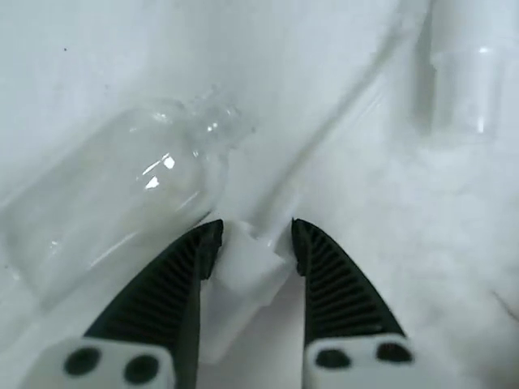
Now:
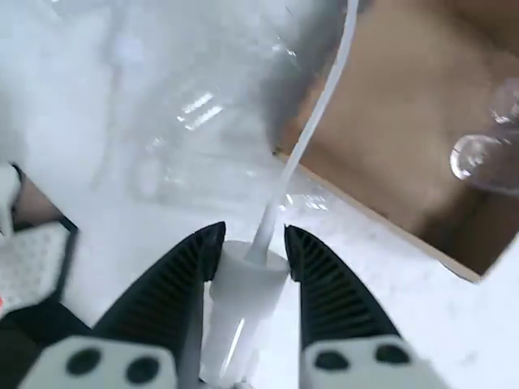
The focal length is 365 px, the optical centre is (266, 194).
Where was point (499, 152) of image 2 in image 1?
out of view
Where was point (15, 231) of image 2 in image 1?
out of view
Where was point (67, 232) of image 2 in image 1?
out of view
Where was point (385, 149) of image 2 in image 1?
out of view
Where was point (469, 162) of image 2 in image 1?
out of view
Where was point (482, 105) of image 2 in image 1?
out of view
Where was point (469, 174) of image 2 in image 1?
out of view
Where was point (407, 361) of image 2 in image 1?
on the gripper
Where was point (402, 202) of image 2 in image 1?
out of view
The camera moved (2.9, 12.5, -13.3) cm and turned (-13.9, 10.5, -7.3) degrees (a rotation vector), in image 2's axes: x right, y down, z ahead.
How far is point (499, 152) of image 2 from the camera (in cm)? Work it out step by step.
Match in image 1: out of view, so can't triangulate
Estimated depth ≈ 26.0 cm
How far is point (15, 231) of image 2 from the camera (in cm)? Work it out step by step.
Match in image 1: out of view, so can't triangulate
Estimated depth ≈ 26.7 cm
